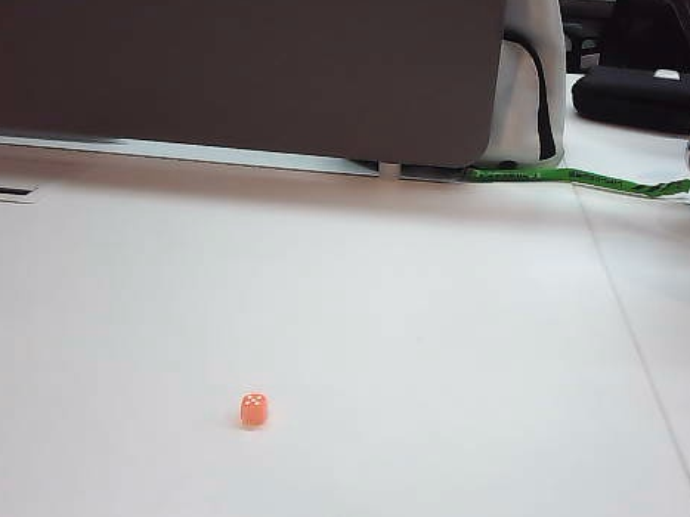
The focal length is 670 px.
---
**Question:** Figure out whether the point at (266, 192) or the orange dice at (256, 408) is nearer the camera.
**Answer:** The orange dice at (256, 408)

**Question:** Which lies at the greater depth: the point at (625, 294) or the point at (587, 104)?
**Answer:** The point at (587, 104)

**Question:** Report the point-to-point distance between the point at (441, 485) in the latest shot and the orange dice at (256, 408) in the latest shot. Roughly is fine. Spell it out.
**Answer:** Ten centimetres

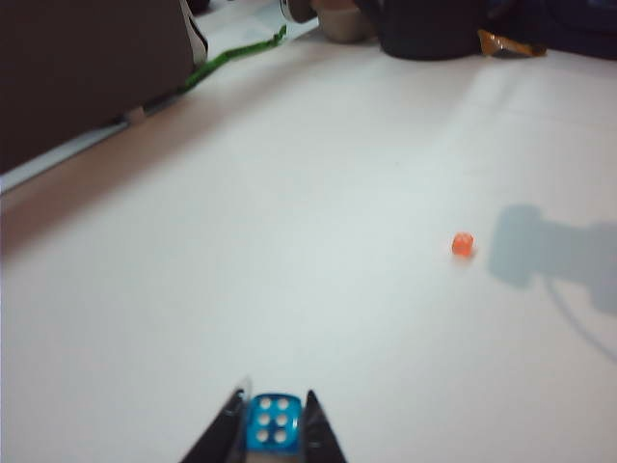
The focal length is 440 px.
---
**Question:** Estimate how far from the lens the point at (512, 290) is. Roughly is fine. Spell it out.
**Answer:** Twenty-eight centimetres

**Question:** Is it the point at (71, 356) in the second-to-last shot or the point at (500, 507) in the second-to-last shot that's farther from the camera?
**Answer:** The point at (71, 356) in the second-to-last shot

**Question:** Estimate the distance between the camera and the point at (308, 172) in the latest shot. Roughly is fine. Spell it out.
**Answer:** Forty-one centimetres

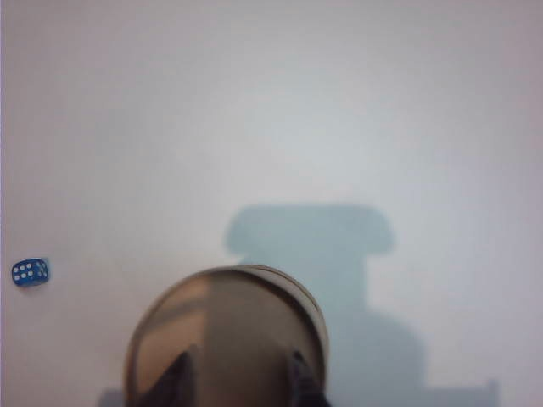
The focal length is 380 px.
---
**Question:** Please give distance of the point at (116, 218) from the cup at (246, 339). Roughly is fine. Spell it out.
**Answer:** Thirteen centimetres

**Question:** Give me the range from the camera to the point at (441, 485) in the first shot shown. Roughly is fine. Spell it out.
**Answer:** Thirty-two centimetres

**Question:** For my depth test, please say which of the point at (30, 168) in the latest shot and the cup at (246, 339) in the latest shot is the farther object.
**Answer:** The point at (30, 168) in the latest shot

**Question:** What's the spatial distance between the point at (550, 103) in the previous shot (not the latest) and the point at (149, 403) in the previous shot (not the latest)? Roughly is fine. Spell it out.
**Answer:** Forty-seven centimetres

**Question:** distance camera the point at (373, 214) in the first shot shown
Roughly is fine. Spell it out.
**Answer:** Sixty-two centimetres

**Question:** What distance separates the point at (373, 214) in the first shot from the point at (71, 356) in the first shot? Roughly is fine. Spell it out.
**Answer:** Thirty centimetres

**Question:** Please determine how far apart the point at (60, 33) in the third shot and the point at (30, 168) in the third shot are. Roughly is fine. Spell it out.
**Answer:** Nine centimetres

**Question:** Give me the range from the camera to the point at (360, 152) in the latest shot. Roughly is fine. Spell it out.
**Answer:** Twenty-two centimetres

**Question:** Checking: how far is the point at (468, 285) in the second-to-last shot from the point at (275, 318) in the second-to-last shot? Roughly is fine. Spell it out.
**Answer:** Thirteen centimetres

